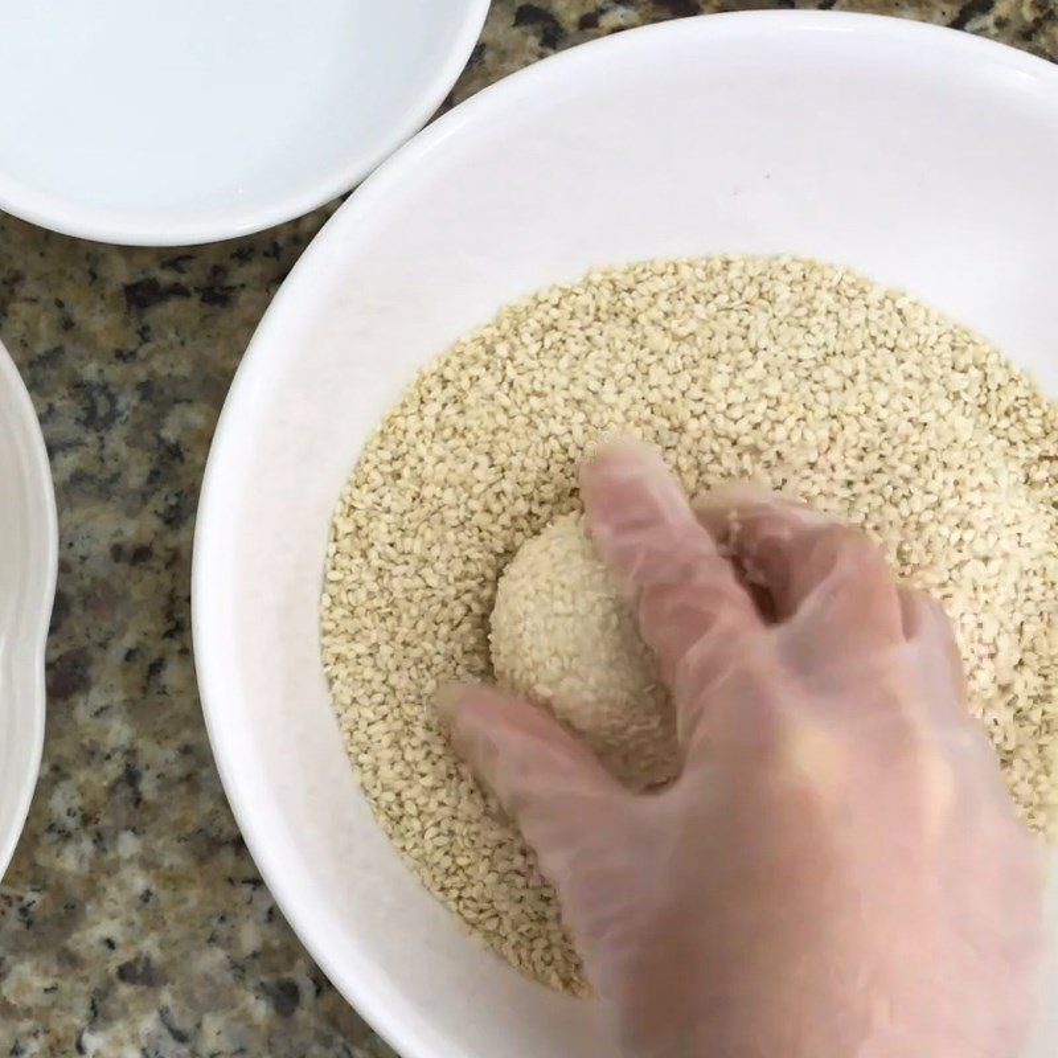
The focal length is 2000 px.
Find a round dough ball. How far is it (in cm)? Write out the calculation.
Pixel: (582, 653)
Edges: (524, 545), (656, 783)
Size in pixels = sqrt((656 - 524)^2 + (783 - 545)^2) = 272 px
True size ≈ 5.3 cm
Distance = focal length * true size / size in pixels = 2000 * 5.3 / 272 = 39.0 cm
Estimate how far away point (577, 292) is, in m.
0.41
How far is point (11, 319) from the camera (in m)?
0.41
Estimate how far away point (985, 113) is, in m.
0.38
